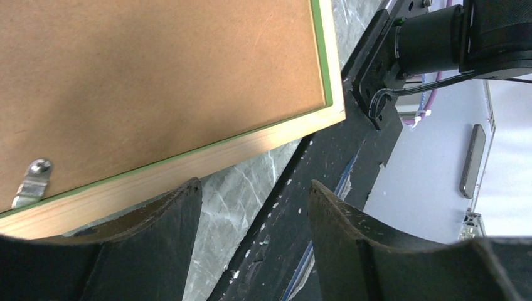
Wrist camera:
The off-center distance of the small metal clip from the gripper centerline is 8cm to the left.
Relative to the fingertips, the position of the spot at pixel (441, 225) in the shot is lower.
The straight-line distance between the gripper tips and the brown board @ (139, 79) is 8cm.
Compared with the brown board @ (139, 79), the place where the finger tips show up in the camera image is lower.
